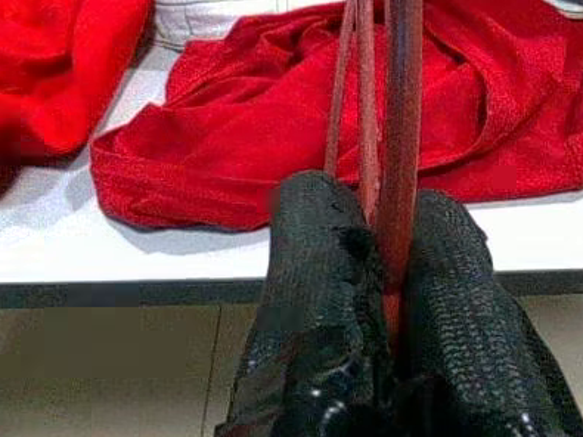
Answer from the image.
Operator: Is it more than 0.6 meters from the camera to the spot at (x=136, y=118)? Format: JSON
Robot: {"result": false}
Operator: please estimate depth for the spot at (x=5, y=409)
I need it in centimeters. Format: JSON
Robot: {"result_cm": 94.0}
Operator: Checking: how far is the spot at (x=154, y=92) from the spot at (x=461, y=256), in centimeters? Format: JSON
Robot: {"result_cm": 29.1}
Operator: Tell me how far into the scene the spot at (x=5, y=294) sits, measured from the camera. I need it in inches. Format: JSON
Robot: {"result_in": 9.6}
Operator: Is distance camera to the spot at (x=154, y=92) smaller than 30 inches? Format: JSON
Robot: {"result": true}
